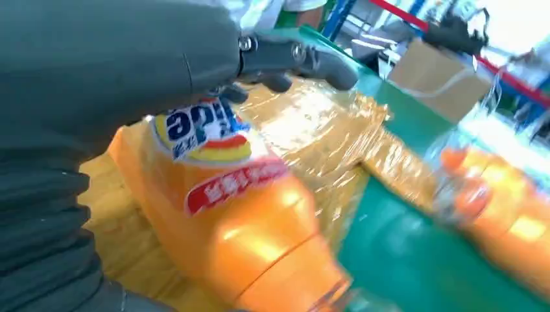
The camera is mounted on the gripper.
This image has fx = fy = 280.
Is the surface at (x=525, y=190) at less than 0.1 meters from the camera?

no

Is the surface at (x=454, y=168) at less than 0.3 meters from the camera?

no

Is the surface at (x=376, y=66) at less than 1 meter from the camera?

yes

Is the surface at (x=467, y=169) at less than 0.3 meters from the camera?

no

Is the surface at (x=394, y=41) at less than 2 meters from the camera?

yes

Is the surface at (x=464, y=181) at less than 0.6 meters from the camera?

yes

